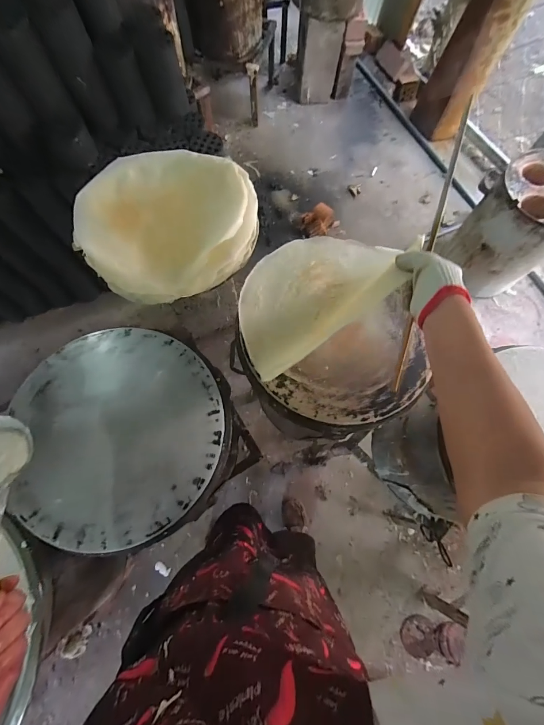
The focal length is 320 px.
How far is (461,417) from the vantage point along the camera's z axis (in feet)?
1.068

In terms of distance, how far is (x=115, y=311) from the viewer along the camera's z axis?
4.856 feet

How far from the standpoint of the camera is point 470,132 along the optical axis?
6.784ft

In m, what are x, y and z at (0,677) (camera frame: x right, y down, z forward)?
(-0.225, 0.261, 0.266)

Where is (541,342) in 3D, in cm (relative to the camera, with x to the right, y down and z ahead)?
(130.8, -9.9, 155.7)

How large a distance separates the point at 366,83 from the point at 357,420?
99.59 inches

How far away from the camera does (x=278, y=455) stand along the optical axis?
4.489 feet

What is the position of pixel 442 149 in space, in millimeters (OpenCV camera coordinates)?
(1001, -1254, 1882)

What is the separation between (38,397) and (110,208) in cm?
41.5

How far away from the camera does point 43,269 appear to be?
1.205m

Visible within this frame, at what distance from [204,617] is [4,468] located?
1.116 feet

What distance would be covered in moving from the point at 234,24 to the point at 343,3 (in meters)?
0.563

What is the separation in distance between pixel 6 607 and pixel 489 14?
2.530 m

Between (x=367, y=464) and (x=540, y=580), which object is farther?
(x=367, y=464)

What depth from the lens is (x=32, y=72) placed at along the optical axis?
0.801 meters

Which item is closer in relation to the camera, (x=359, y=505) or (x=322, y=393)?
(x=322, y=393)

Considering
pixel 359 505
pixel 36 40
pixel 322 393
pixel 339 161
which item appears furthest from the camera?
pixel 339 161

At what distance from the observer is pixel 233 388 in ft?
4.688

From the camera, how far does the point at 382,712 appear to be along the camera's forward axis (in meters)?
0.221

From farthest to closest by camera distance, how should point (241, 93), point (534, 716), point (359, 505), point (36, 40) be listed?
point (241, 93)
point (359, 505)
point (36, 40)
point (534, 716)

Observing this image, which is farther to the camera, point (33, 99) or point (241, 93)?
point (241, 93)

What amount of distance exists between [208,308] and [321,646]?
2.612ft

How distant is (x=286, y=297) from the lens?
0.645m
